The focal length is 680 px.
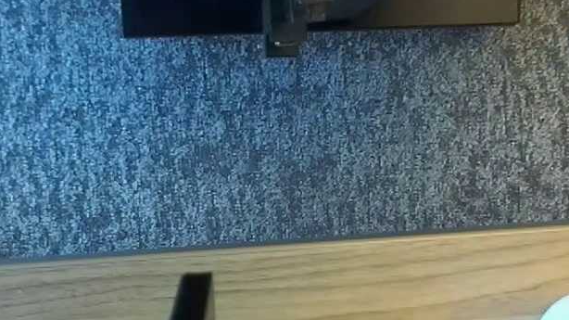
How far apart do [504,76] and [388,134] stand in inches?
8.39

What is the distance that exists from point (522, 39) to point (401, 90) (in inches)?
8.42

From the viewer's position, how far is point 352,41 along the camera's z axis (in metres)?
1.12

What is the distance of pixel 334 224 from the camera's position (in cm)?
114.9

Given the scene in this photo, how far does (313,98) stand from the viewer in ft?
3.68

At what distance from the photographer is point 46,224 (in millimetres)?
1081

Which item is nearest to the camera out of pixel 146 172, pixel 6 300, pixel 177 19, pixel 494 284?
pixel 6 300

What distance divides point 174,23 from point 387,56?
346 mm

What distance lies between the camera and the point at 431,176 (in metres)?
1.16

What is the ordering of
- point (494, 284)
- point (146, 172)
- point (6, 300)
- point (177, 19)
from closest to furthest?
point (6, 300), point (494, 284), point (177, 19), point (146, 172)

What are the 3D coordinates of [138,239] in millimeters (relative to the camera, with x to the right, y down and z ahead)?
(-239, 131, 1103)

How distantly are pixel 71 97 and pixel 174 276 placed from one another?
77.8cm

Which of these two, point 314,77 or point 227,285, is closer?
point 227,285

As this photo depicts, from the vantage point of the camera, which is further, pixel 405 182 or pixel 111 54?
pixel 405 182

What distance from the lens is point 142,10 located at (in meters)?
1.02

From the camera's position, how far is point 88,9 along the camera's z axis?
42.32 inches

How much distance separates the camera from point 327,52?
1.12m

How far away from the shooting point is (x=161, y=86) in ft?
3.59

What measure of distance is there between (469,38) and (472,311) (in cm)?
82.6

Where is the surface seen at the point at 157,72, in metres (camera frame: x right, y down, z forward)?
(-0.202, -0.136, 1.092)

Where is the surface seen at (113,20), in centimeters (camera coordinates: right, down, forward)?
(-26.6, -21.4, 108.0)

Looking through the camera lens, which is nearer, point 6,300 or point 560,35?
point 6,300

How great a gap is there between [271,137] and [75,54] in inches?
13.05
